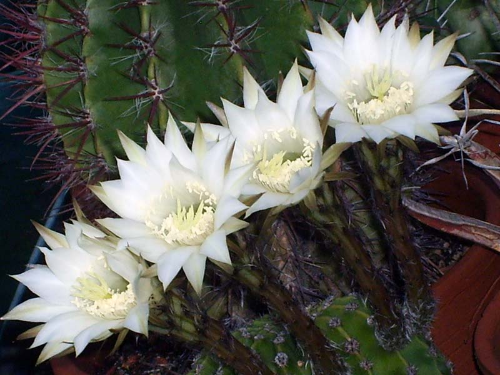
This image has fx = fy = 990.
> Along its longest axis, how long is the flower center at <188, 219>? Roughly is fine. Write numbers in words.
four centimetres
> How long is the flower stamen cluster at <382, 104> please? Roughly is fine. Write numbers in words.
four centimetres
